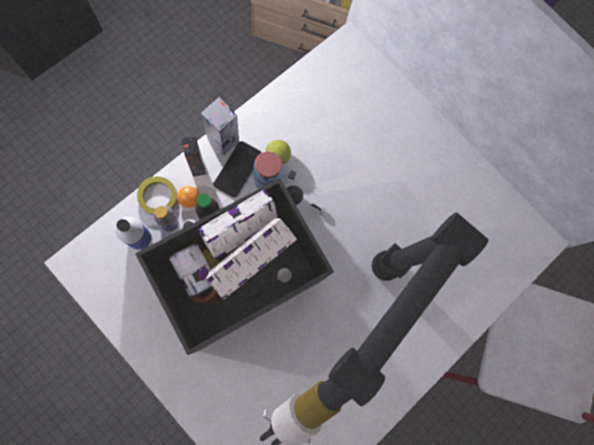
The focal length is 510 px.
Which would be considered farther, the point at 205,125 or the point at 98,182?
the point at 98,182

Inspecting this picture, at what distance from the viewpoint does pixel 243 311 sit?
4.460 feet

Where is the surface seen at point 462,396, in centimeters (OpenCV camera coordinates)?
(73.7, 77.5, 225.4)

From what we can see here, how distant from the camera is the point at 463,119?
4.799 ft

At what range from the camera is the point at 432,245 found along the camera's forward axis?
0.926m

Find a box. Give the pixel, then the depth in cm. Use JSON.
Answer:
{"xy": [193, 156], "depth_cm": 127.0}

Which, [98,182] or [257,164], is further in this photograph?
[98,182]

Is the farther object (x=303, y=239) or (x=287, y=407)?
(x=303, y=239)

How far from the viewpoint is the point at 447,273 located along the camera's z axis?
32.49 inches

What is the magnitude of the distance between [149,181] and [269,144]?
34.5cm

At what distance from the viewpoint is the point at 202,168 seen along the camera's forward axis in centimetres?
137.3

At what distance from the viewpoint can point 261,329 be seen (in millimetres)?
1356

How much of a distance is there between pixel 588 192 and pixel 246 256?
0.874 m

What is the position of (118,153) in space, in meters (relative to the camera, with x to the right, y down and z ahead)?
(-0.831, -0.322, 2.356)

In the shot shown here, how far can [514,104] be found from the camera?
1.258 m

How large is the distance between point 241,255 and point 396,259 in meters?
0.383

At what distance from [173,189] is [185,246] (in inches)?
7.07

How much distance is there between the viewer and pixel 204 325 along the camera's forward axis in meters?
1.343
